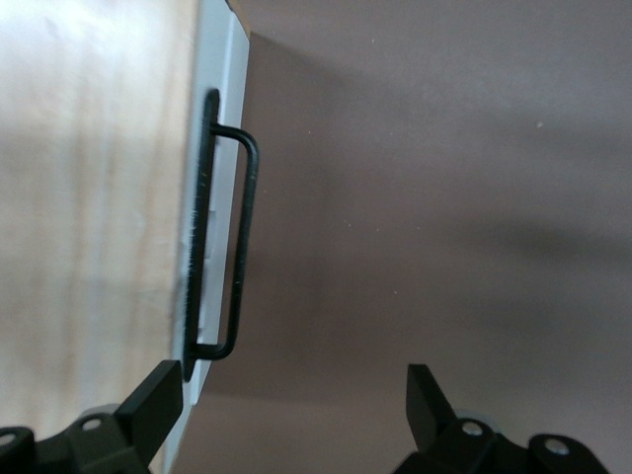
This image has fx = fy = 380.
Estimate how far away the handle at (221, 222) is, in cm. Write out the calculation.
Actual span ≈ 14.8 cm
Endpoints: (208, 360), (231, 128)
Span in pixels = √((231 − 208)² + (360 − 128)²) = 233 px
Depth = focal length × actual span / span in pixels = 380 × 14.8 / 233 = 24.1 cm
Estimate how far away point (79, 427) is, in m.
0.10
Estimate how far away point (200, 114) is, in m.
0.20
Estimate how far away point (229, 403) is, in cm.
47.6
